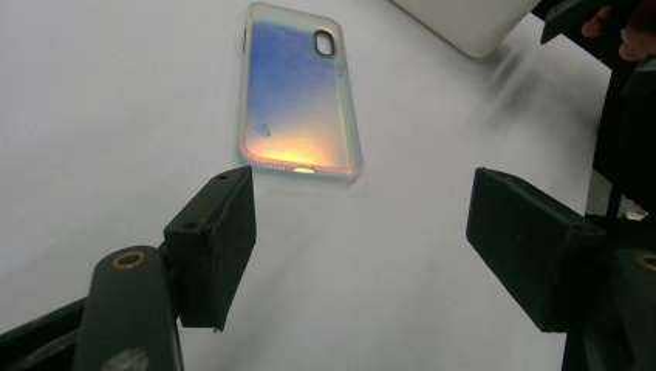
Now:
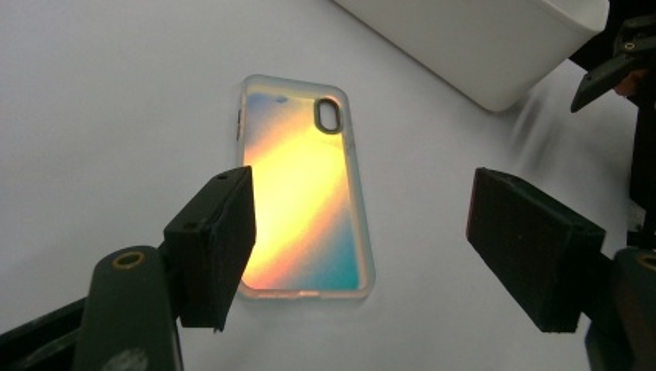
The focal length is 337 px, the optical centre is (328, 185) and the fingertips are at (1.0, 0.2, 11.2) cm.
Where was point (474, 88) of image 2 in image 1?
[456, 35]
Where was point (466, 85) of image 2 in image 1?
[449, 32]
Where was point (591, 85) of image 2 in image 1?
[558, 15]
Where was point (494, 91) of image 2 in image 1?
[474, 37]
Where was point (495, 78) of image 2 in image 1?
[475, 23]
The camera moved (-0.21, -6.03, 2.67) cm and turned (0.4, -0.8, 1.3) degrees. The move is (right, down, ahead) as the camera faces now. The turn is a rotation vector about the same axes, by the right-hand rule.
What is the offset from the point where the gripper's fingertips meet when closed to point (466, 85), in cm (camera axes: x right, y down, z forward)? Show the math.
Same point in image 1: (449, 32)
Lens distortion: small
Corrected for the turn = (449, 32) rotated by (-0.4, 0.8, -1.3) degrees = (450, 31)
Shift in y = 31 - 85 = -54 px
Pixels from centre = 31 - 185 = -154 px
Depth = (focal length * move down - pixels from centre * move ahead) / shift = (337 * (-6.03) - (-154) * 2.67) / (-54) = (-2032.11 - (-411.18)) / (-54) = -1620.93 / (-54) = 30.0 cm
Right of the camera ≈ 12.4 cm
Down from the camera ≈ -9.0 cm
From the fingertips = (right, down, depth) - fingertips = (12.4, -9.0, 30.0) - (1.0, 0.2, 11.2) = (11.4, -9.2, 18.8) cm
Between the fingers? no
